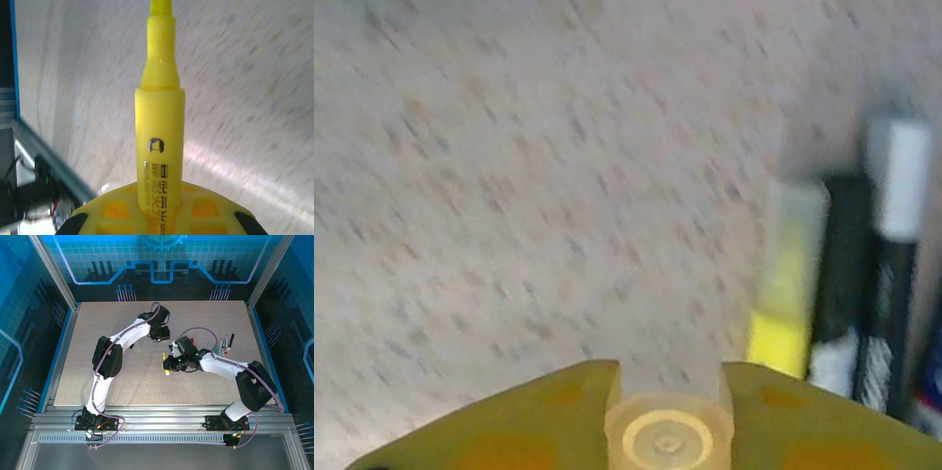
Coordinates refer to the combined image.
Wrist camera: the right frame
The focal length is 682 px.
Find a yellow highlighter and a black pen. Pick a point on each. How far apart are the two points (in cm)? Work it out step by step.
Yellow highlighter: pixel (785, 279), depth ≈ 17.5 cm
Black pen: pixel (845, 276), depth ≈ 17.8 cm
Difference across the image ≈ 1.6 cm
Depth difference = 17.8 - 17.5 = 0.3 cm
Total distance = sqrt(difference across the image^2 + depth difference^2) = sqrt(1.6^2 + 0.3^2) = 1.6 cm
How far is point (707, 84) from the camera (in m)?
0.17
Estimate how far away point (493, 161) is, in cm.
15.2
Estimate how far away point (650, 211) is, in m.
0.17
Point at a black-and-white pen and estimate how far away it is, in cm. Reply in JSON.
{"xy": [897, 232], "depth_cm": 18.1}
